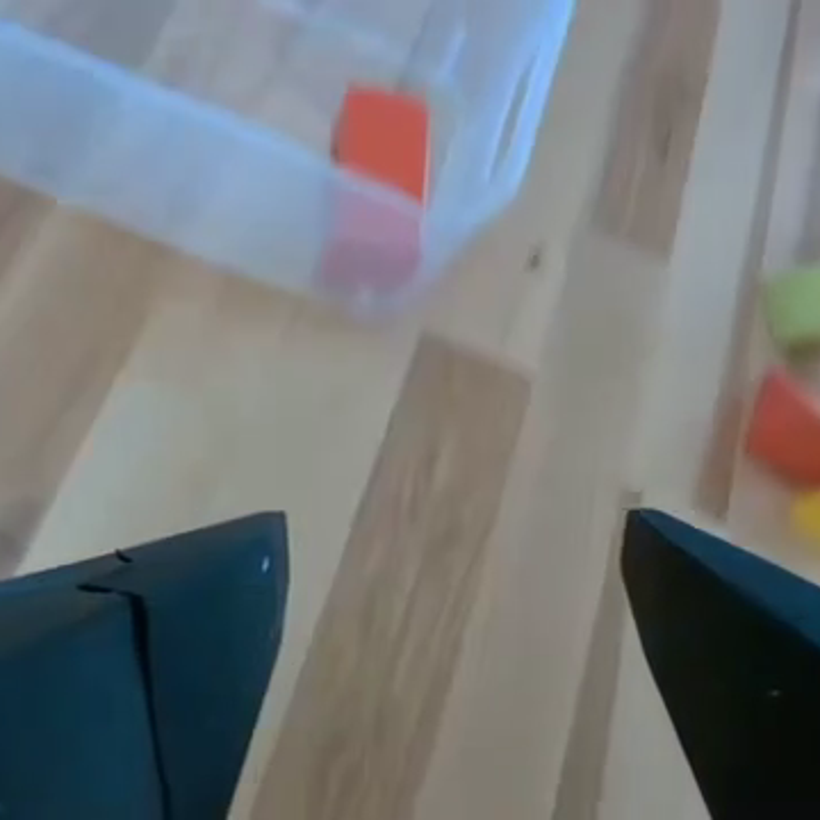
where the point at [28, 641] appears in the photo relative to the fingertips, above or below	below
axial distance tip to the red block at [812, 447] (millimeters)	155
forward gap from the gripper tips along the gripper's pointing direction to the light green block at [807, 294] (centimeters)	21.1
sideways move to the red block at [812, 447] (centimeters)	right by 14.5
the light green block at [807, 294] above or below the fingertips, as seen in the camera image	above
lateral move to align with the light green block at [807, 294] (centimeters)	right by 16.3
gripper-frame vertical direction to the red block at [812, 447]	down
